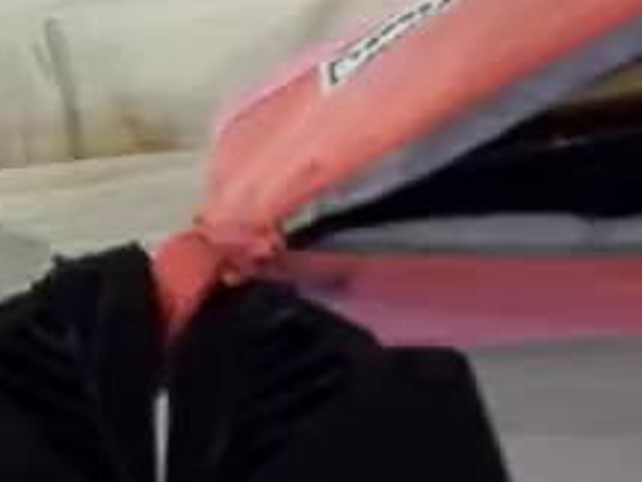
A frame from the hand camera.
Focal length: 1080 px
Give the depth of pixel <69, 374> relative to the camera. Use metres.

0.142 metres.

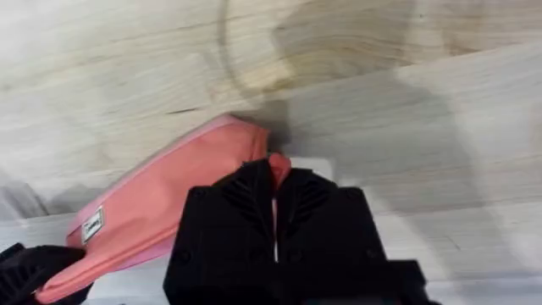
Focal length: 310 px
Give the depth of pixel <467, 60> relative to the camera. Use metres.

0.227 metres.

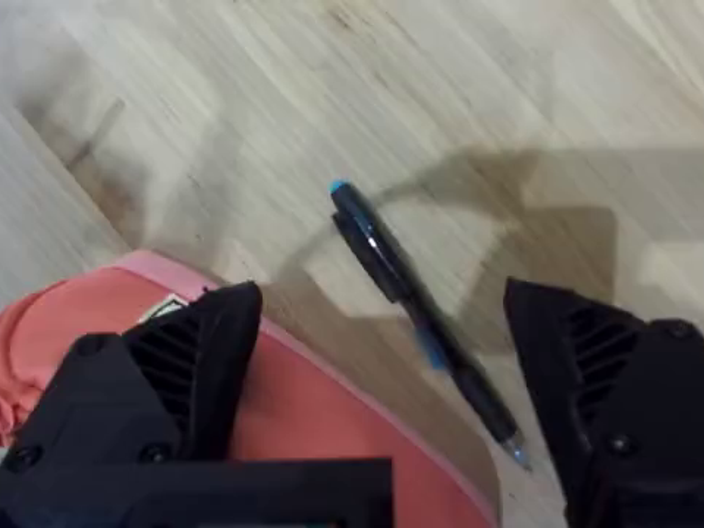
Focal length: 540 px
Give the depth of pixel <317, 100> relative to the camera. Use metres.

0.235 metres.

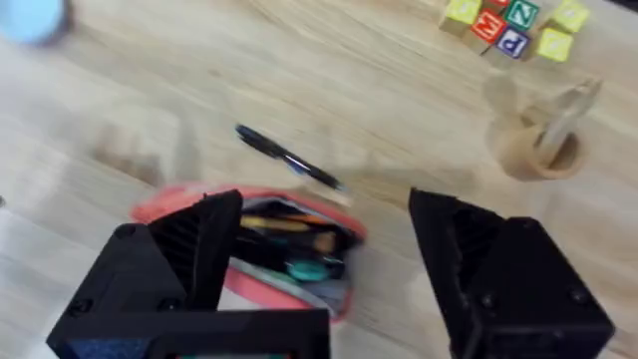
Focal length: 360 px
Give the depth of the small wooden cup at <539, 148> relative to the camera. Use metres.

0.358 metres.

